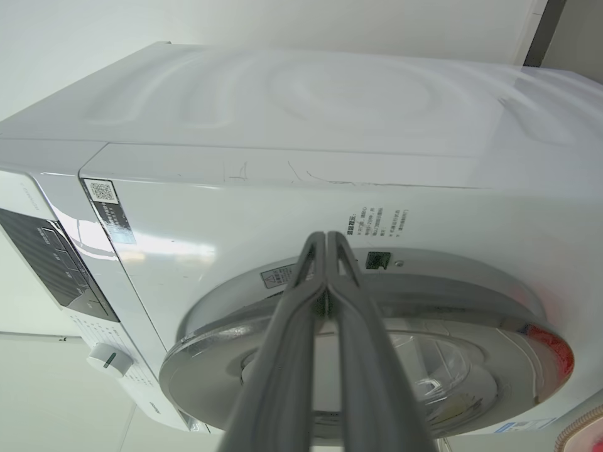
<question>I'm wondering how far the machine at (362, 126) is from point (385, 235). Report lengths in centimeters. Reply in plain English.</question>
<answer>Close to 12.8 cm.</answer>
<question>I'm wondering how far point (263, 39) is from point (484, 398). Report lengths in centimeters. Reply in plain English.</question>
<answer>Close to 77.8 cm.</answer>
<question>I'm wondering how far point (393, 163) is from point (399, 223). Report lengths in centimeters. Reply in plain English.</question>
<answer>Close to 5.1 cm.</answer>
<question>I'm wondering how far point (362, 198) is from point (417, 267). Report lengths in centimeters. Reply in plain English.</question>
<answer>Close to 8.0 cm.</answer>
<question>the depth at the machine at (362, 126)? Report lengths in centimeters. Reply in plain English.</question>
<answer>About 31.9 cm.</answer>
